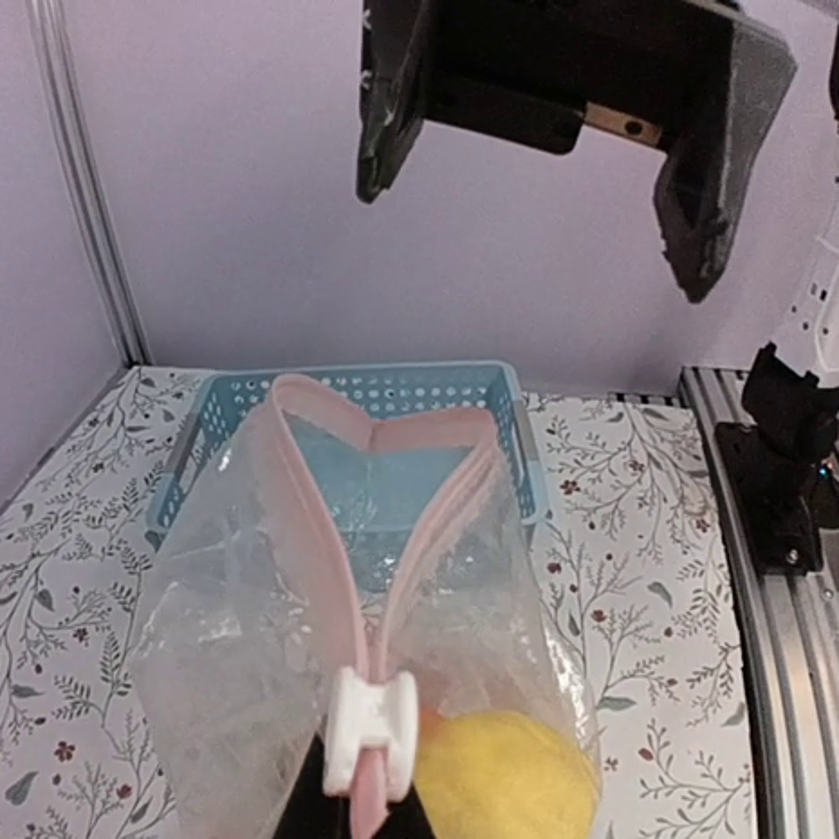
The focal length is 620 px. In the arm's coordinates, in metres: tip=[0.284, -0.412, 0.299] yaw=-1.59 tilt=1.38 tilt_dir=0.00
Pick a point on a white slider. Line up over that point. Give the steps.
White slider: pixel (370, 717)
Where the gripper would land: below the image
Offset right in the image ~ 0.003 m
Offset up in the image ~ -0.005 m, after correcting for the viewing angle (in raw pixels, the point is above the landing spot)
Image right, in the arm's axes = (cos(yaw), sin(yaw)) = (cos(-1.59), sin(-1.59)) = (-0.019, -1.000)
Image up, in the arm's axes = (-sin(yaw), cos(yaw)) = (1.000, -0.019)
Move = offset right * image right + offset up * image up = 0.003 * (-0.019, -1.000) + (-0.005) * (1.000, -0.019) = (-0.005, -0.003) m
Target = tip + move = (0.284, -0.412) + (-0.005, -0.003) = (0.279, -0.415) m
Length of the move = sqrt((-0.005)**2 + (-0.003)**2) = 0.006 m
Already lined up (within 0.02 m)? 0.006 < 0.02, so yes
